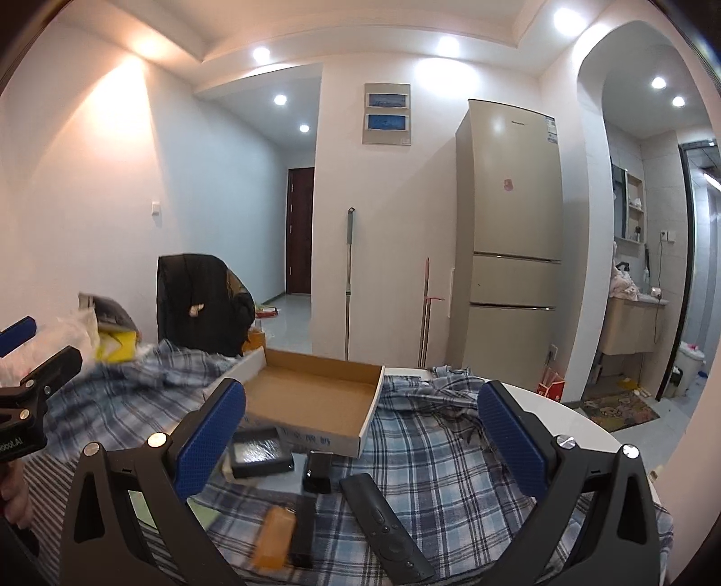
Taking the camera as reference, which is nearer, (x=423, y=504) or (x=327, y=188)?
(x=423, y=504)

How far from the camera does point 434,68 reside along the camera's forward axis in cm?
143.8

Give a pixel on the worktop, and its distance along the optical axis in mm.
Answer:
(432, 455), 310 mm

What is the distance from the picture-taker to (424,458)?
30.5 cm

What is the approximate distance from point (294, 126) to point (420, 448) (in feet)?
12.359

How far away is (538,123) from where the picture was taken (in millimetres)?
1015

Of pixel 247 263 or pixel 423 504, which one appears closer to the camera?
pixel 423 504

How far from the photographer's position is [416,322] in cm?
182.1

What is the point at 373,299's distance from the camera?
1834mm

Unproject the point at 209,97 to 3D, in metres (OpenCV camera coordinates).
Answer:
(-1.431, -1.941, 1.813)

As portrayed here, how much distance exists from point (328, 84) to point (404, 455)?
219.4 cm

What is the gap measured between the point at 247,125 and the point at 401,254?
2744mm

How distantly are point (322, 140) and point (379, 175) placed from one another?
18.61 inches

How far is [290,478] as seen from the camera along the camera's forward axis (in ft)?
0.803

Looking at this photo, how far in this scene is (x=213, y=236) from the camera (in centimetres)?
254.1

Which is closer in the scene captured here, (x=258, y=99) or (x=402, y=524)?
(x=402, y=524)

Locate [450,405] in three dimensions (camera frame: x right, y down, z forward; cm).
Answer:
(13.8, 15.8, 38.5)

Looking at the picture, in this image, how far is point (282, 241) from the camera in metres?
4.473
